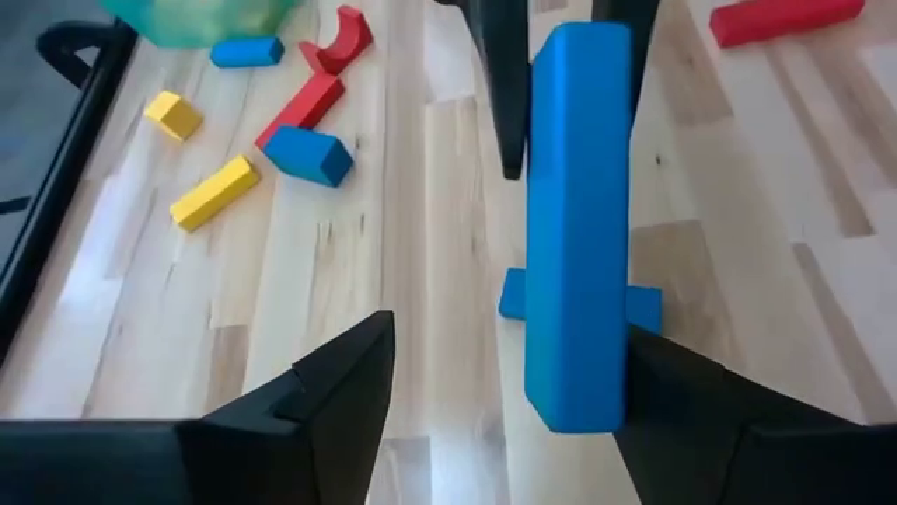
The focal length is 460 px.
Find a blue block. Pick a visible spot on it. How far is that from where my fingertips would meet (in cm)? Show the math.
Where the fingertips would meet: pixel (494, 336), depth ~ 11.0 cm
Blue block: pixel (310, 155), depth ~ 34.8 cm
Forward = object depth - fingertip depth = 34.8 - 11.0 = 23.8 cm
Right of the fingertips ~ -11.9 cm
Down from the fingertips ~ -9.7 cm
Straight-line distance = sqrt(forward**2 + right**2 + down**2) = sqrt(23.8**2 + (-11.9)**2 + (-9.7)**2) = 28.3 cm
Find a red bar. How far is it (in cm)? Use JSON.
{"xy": [754, 20], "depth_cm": 32.7}
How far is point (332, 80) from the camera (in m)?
0.403
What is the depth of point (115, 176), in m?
0.439
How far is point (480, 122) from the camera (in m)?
0.361
